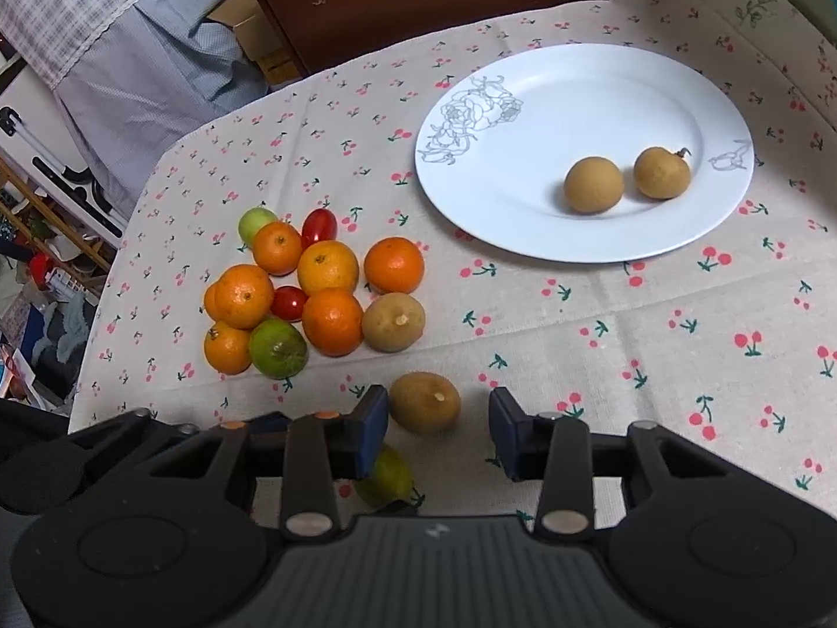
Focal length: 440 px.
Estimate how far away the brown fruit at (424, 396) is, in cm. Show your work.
Physical size: about 2.5 cm
Edges: (424, 372), (424, 434)
Apparent size = 434 - 372 = 62 px
Distance = focal length * physical size / apparent size = 440 * 2.5 / 62 = 17.7 cm
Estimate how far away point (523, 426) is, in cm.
10.3
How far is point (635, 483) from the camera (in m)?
0.073
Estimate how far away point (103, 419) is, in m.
0.247
